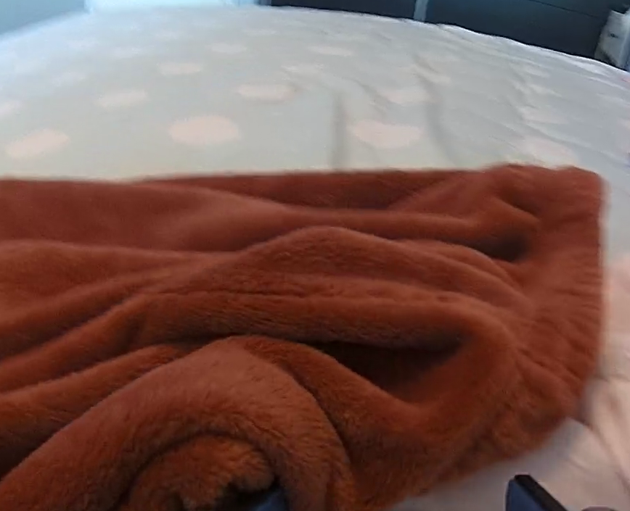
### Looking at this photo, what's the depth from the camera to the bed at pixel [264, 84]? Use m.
0.647 m, roughly.

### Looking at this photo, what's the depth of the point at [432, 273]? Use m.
0.162 m, roughly.

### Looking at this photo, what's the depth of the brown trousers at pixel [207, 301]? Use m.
0.145 m, roughly.

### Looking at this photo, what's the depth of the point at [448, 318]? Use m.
0.131 m, roughly.

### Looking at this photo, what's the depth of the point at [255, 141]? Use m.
0.479 m, roughly.

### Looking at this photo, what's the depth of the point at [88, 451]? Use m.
0.103 m, roughly.

